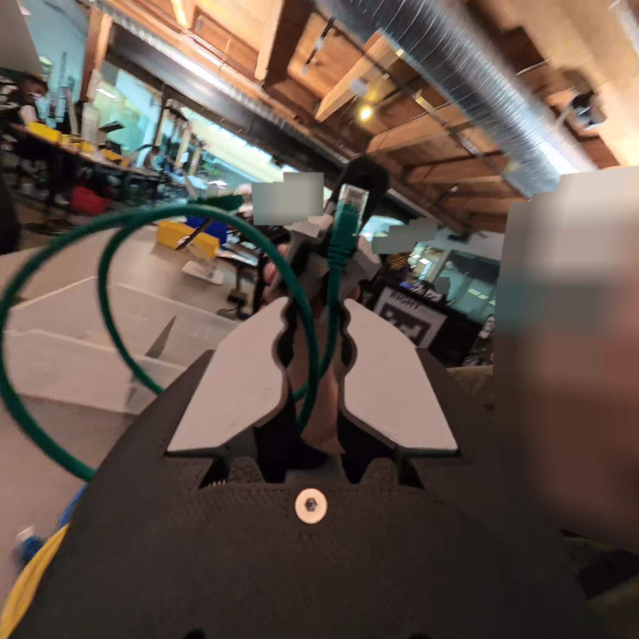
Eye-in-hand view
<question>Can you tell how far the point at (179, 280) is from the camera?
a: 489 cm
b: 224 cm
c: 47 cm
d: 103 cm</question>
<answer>d</answer>
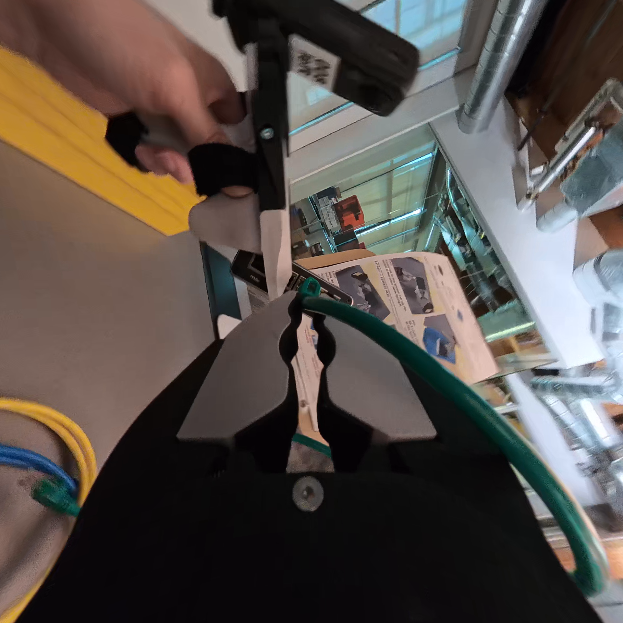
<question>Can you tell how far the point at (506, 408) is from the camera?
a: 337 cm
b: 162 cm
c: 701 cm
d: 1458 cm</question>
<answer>a</answer>
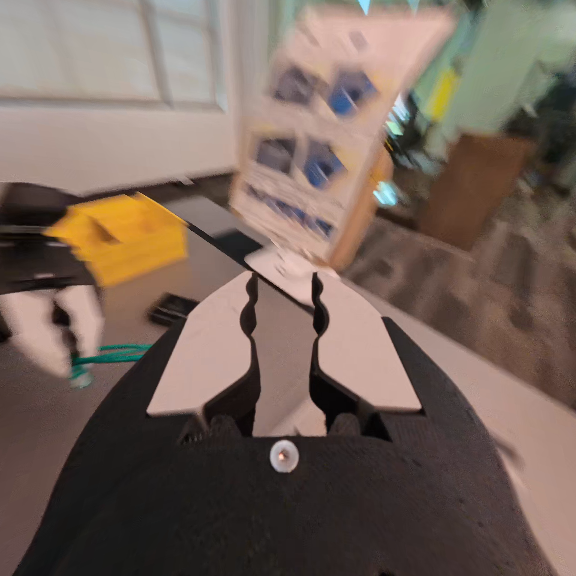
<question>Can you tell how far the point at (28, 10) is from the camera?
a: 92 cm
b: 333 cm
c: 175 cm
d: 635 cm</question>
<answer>c</answer>
